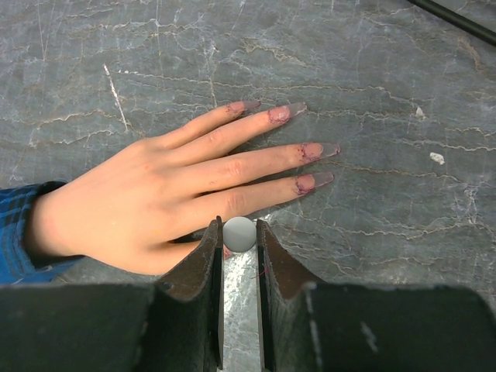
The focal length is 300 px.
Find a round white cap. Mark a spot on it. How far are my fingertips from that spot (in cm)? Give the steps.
Where the fingertips would meet: at (242, 229), depth ≈ 14.9 cm
Round white cap: at (239, 230), depth ≈ 13.2 cm
Ahead = object depth - fingertip depth = 13.2 - 14.9 = -1.7 cm
Right of the fingertips ≈ -0.1 cm
Down from the fingertips ≈ -0.2 cm
Straight-line distance = sqrt(ahead^2 + right^2 + down^2) = sqrt((-1.7)^2 + (-0.1)^2 + (-0.2)^2) = 1.7 cm
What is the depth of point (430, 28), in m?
0.170
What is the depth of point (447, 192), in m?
0.159
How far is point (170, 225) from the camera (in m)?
0.176
